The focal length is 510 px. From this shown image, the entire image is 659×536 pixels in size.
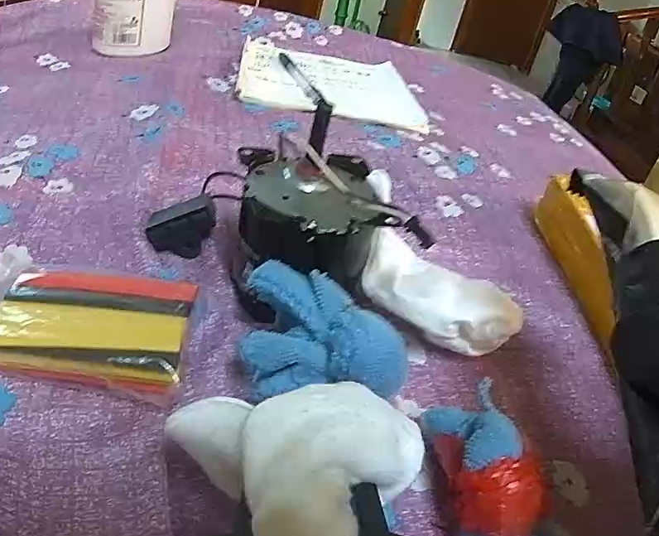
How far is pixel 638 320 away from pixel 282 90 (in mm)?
385

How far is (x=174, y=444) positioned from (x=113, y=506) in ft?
0.102

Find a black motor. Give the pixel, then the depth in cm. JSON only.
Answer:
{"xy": [312, 213], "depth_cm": 19.4}

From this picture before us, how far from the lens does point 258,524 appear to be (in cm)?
9.0

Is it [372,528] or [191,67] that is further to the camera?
[191,67]

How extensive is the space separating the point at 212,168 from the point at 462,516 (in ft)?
0.800

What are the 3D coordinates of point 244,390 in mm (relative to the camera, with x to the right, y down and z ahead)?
(-32, 45, 184)

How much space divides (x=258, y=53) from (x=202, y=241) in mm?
356

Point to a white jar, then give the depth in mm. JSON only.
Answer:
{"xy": [134, 6], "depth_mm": 436}

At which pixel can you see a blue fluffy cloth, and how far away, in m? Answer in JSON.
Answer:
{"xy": [320, 337], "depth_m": 0.166}

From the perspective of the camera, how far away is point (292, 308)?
0.559 feet

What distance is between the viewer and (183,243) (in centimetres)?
23.8

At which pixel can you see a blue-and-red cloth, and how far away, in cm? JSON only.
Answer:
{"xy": [494, 494], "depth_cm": 13.9}

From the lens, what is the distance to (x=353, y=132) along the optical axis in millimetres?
406

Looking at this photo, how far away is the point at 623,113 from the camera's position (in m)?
3.005

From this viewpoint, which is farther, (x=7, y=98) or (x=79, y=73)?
(x=79, y=73)

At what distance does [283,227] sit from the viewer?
19.1 cm

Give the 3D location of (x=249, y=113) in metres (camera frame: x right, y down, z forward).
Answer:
(-0.062, -0.124, 0.390)

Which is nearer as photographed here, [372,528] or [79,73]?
[372,528]

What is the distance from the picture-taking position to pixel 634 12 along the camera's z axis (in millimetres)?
2530

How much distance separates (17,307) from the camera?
170 mm

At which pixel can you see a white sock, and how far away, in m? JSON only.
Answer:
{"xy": [312, 470], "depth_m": 0.098}
